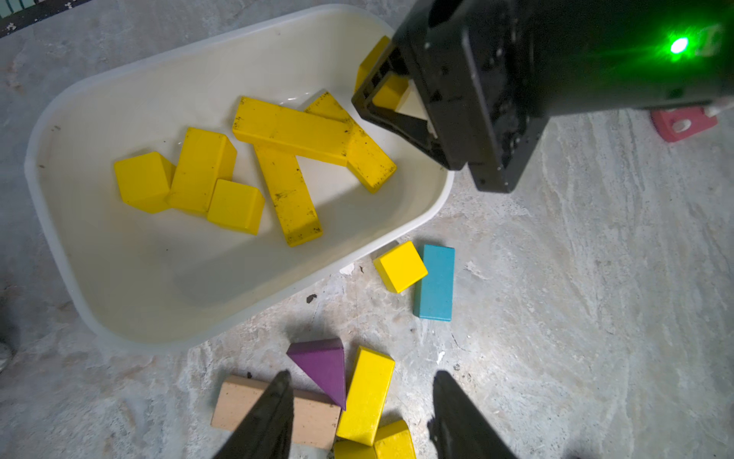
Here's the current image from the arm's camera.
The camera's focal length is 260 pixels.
Input: Which edge of the image, right or left, is the gripper closer to than the pale tan bar seen at (237, 400) is?
Output: right
Input: Suppose the right side of the image were blacked out. Would the pale tan bar seen at (237, 400) be hidden?
Output: no
Input: Should someone push the blue bar seen at (434, 282) leftward, as the camera sees it, to bring it within the gripper's reach?
Output: yes
Input: Sorting the image centre and the white plastic tub seen at (159, 278) by x descending, which comes first, the centre or the object?
Output: the centre
